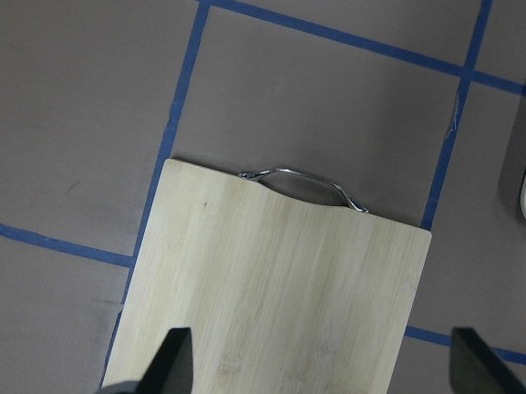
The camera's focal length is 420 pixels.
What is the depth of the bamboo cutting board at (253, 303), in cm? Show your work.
Real size ≈ 24.0 cm
Endpoints: (135, 270), (399, 345)
Size in pixels = √((399 - 135)² + (345 - 270)²) = 274 px
Depth = focal length × real size / size in pixels = 420 × 24.0 / 274 = 36.8 cm
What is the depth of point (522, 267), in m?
0.388
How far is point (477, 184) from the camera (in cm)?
38.5
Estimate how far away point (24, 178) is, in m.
0.368
